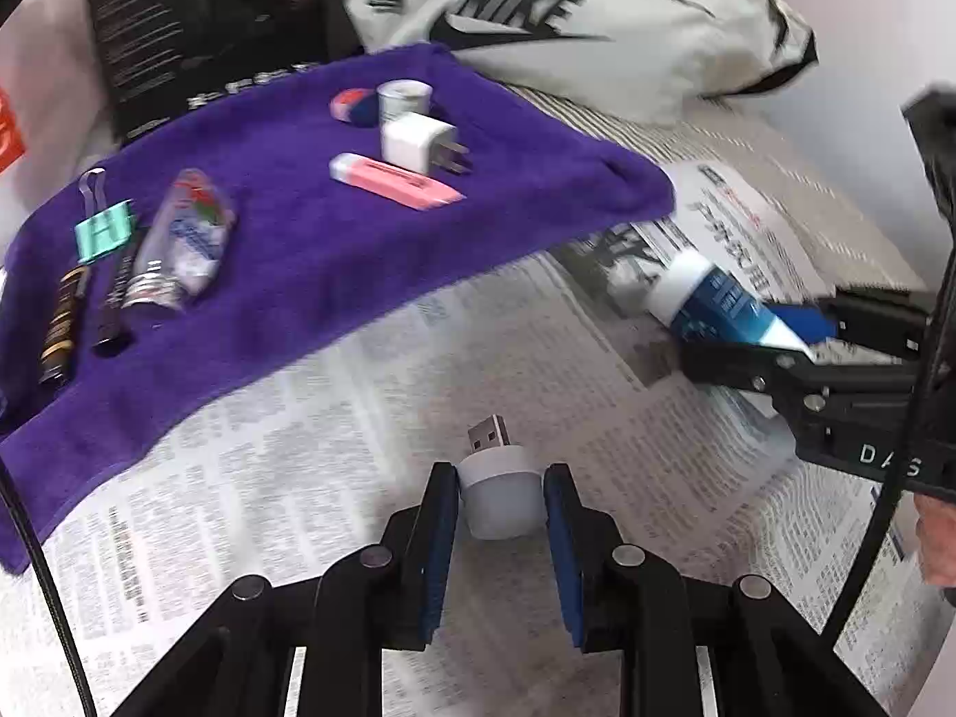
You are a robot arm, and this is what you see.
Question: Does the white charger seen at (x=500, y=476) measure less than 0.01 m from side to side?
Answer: nope

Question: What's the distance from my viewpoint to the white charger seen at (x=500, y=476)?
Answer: approximately 0.115 m

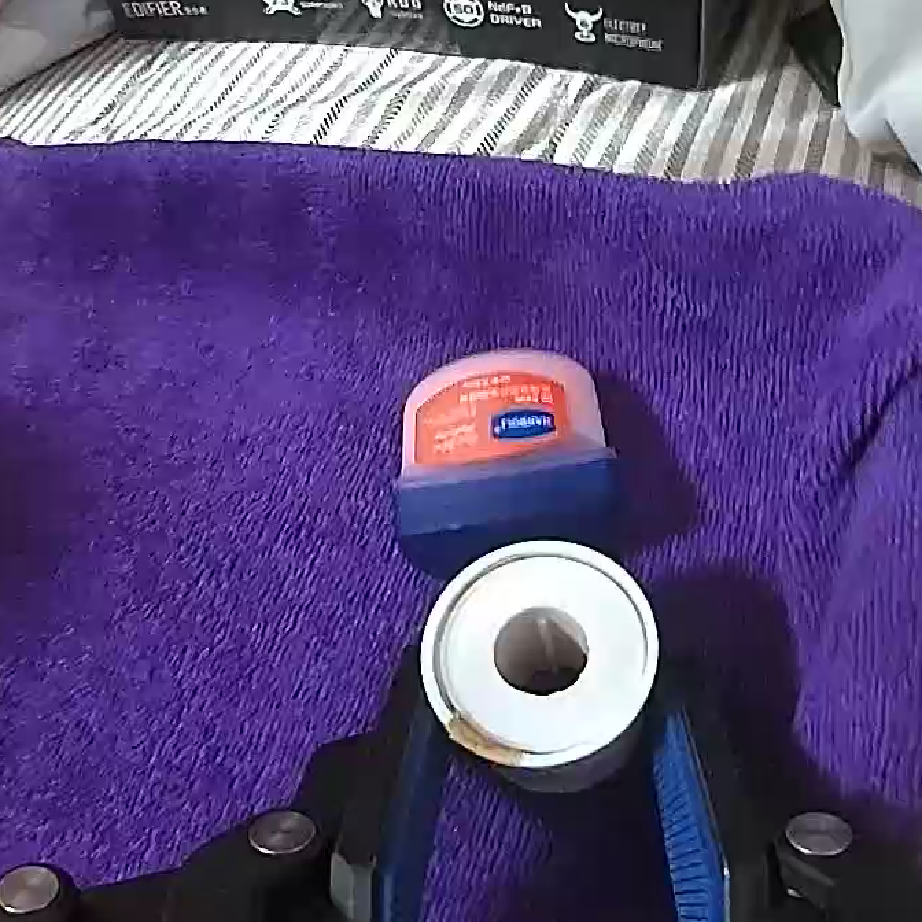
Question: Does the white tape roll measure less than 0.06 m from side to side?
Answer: yep

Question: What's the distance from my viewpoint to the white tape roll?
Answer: approximately 0.114 m

